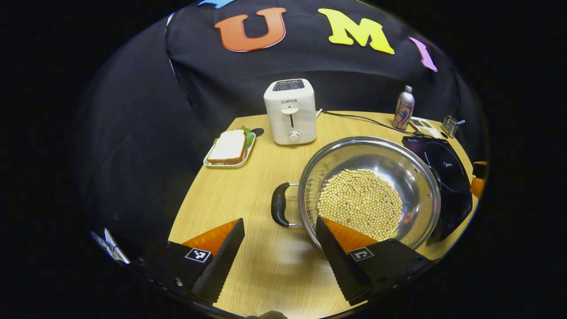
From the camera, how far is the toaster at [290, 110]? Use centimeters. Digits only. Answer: 28.4
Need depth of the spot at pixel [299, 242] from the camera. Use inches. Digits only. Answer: 7.6
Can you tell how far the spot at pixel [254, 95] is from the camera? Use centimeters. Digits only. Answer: 52.9
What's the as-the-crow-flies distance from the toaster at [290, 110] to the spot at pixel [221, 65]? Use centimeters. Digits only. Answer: 44.9
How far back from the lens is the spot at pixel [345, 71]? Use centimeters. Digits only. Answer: 41.8
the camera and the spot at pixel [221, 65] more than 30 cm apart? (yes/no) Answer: Yes
